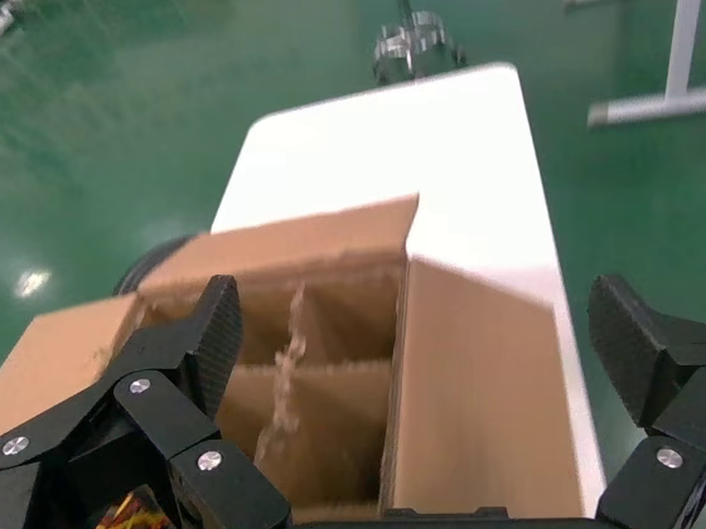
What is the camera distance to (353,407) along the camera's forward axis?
0.416 meters

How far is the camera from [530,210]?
29.88 inches

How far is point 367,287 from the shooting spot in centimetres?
44.2

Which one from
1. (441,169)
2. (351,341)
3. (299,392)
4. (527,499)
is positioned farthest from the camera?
(441,169)

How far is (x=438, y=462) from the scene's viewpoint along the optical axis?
31.8 cm

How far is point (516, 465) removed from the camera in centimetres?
33.4

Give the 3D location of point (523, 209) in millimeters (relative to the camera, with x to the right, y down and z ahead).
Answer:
(241, -77, 762)

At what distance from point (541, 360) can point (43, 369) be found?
0.415 meters

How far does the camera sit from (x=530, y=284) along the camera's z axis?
0.678 m

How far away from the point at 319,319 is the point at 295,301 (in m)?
0.033

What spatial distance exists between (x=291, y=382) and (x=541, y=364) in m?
0.180

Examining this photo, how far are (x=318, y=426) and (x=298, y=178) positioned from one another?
0.599 m

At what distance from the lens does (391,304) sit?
45.2 centimetres

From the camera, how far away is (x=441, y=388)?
349 millimetres

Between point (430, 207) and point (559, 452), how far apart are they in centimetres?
50.9

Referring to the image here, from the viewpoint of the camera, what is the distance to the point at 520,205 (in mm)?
769

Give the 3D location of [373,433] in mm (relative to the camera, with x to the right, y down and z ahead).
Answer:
(17, 136, 441)

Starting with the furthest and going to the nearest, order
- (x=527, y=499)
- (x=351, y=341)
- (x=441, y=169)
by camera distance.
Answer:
(x=441, y=169) → (x=351, y=341) → (x=527, y=499)

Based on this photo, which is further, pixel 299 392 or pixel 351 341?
pixel 351 341

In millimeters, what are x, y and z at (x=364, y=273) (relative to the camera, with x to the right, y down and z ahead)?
(10, 7, 436)

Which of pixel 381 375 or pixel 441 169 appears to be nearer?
pixel 381 375

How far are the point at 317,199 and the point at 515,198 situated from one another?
0.314 m

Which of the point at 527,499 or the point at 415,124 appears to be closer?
the point at 527,499
